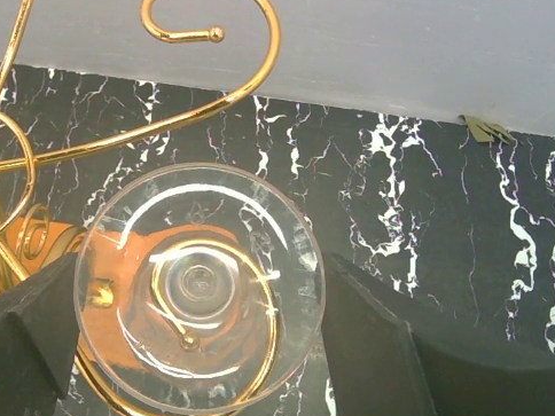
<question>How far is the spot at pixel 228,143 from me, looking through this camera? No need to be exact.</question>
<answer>53 cm</answer>
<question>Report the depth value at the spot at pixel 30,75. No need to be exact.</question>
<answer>51 cm</answer>
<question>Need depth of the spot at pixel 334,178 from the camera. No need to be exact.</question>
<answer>53 cm</answer>
